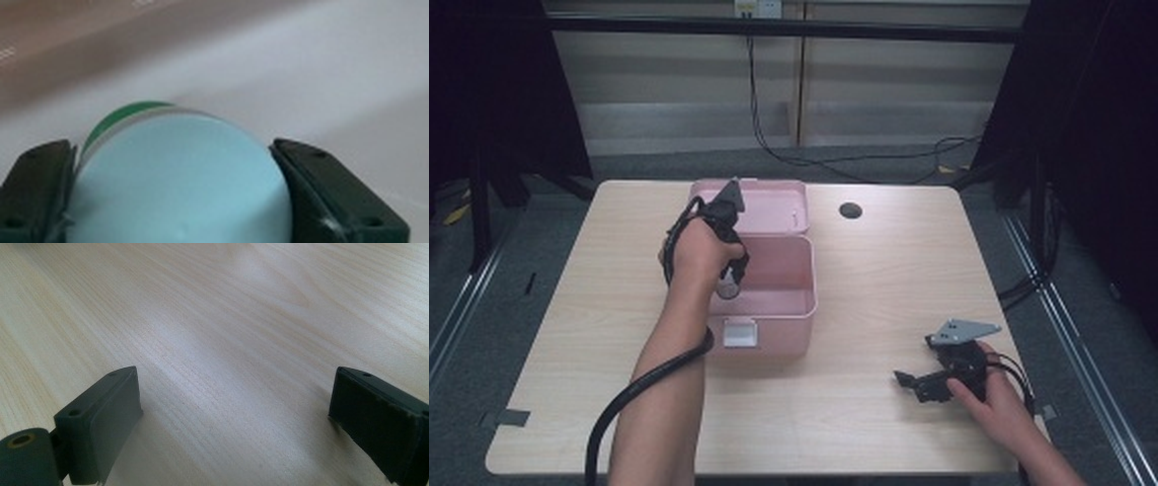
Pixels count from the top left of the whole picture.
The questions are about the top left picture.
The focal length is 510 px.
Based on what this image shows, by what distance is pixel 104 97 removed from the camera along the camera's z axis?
0.17m

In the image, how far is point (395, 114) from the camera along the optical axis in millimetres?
203

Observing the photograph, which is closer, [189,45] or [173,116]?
[173,116]

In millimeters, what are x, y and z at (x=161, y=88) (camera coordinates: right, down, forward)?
(-19, -11, 179)

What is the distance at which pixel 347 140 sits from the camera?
0.657 feet

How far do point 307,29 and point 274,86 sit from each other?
0.074ft

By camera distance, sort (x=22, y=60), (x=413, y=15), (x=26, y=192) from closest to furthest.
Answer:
(x=26, y=192) → (x=22, y=60) → (x=413, y=15)

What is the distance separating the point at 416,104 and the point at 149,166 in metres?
0.15

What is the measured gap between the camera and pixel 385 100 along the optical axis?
20.2 centimetres

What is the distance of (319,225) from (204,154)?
0.85 inches

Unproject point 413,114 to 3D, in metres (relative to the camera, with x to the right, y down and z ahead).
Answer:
(0.072, -0.002, 0.205)

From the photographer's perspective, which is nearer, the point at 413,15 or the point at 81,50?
the point at 81,50

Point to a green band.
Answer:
[128, 112]

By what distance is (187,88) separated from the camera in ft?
0.60

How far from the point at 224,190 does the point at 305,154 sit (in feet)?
0.06

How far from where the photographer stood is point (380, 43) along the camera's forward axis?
198 mm

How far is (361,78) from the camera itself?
19.8cm

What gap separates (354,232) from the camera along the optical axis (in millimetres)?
76
